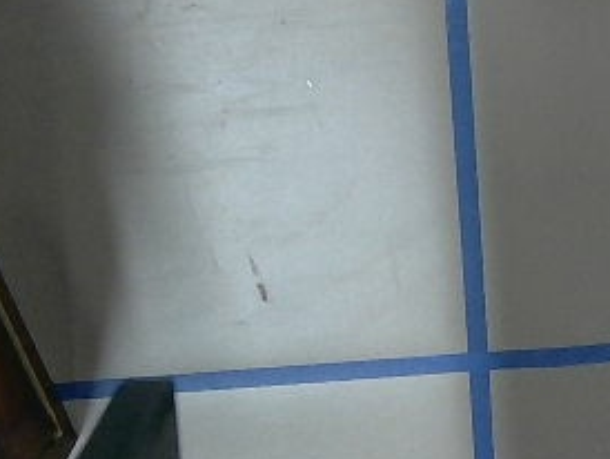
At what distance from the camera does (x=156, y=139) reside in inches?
19.00

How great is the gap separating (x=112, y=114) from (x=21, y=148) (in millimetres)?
45

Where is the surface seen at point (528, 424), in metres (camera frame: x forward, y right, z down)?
(0.512, 0.110, 0.096)

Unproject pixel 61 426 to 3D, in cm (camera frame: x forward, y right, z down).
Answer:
(51.9, -11.5, 9.3)

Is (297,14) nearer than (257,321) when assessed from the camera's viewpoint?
Yes

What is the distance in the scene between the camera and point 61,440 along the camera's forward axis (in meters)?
0.517

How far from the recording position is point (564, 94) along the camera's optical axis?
45.7cm

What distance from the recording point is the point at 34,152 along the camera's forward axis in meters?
0.489

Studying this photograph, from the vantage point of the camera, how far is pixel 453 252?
487mm

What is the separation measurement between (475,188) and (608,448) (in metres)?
0.150

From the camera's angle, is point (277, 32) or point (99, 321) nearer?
point (277, 32)

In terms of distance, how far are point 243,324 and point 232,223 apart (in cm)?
5.0

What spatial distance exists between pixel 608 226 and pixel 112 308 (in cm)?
23.8

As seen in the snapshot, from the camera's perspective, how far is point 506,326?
19.52 inches

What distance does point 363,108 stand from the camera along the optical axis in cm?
46.9

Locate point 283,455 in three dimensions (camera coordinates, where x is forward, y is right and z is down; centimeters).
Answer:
(52.9, -1.0, 11.1)

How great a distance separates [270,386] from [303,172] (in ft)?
0.359

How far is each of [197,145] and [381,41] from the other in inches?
3.83

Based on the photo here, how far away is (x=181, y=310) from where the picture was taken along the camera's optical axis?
0.509 meters

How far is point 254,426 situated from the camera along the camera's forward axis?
1.725ft
